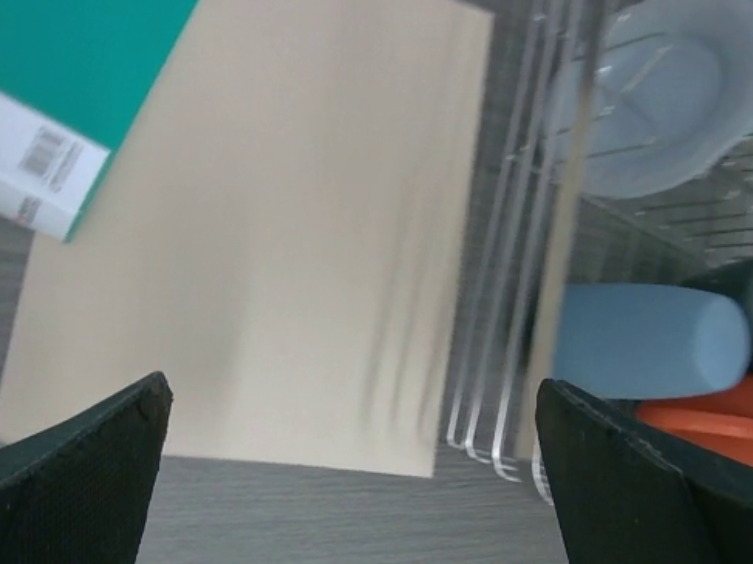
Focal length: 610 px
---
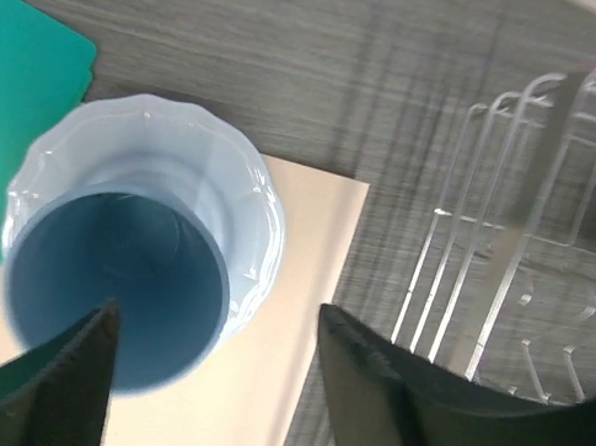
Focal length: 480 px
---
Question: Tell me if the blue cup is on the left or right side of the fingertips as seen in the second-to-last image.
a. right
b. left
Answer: a

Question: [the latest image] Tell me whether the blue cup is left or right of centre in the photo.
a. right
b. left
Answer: b

